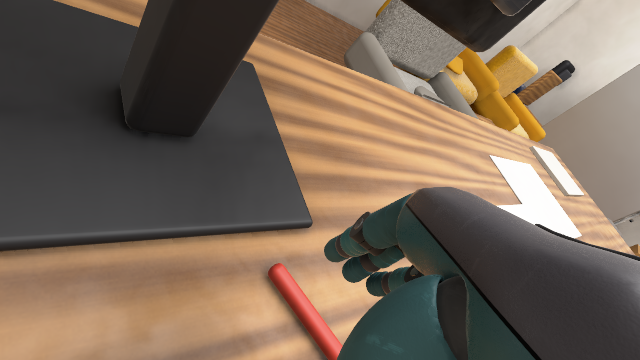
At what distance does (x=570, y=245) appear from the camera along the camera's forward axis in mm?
68

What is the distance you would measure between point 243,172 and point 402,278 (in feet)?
0.668

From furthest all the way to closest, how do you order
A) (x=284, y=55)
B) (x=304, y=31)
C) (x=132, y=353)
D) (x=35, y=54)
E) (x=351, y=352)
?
(x=304, y=31), (x=284, y=55), (x=35, y=54), (x=132, y=353), (x=351, y=352)

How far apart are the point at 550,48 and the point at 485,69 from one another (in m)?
2.424

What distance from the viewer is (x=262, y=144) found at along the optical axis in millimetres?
374

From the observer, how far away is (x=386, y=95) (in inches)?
28.30

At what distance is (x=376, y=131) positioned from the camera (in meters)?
0.594

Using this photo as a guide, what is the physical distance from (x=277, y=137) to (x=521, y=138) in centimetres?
129.1

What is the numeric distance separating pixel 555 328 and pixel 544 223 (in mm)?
1006

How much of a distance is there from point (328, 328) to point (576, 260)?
0.261m

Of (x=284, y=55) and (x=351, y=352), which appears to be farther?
(x=284, y=55)

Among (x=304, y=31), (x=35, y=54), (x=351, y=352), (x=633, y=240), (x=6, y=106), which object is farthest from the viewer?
(x=633, y=240)

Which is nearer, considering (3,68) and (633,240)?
(3,68)

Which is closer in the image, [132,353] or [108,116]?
[132,353]

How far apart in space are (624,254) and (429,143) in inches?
26.69

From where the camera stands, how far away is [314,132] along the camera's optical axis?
473 millimetres

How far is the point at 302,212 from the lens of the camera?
1.162 ft

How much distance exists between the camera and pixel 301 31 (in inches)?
98.22

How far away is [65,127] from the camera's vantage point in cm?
25.1

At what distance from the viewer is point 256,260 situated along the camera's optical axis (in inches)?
11.92

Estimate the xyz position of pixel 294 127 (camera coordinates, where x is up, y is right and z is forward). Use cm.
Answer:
(6.9, -3.3, 45.1)

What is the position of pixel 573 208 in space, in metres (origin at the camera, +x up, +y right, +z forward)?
(-0.102, 0.908, 1.237)

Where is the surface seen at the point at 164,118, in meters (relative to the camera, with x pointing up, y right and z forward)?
(0.049, -0.125, 0.278)
